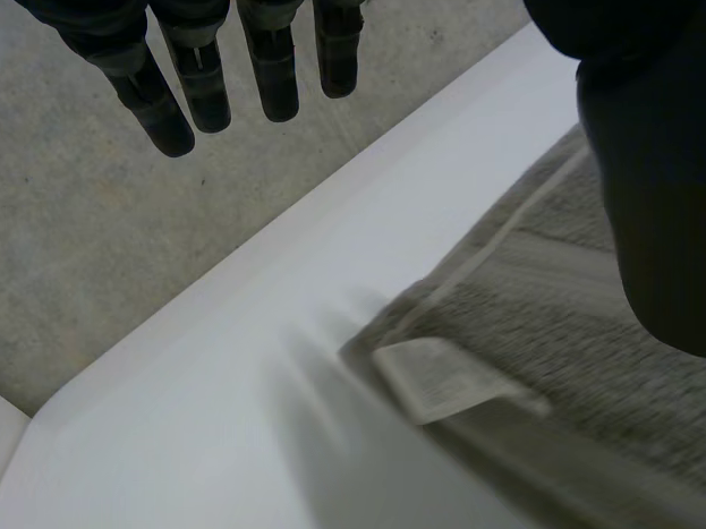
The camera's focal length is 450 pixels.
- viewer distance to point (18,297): 538 millimetres
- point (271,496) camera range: 221 millimetres
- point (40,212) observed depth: 529 millimetres
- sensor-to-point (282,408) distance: 273 millimetres
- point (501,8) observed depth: 725 millimetres
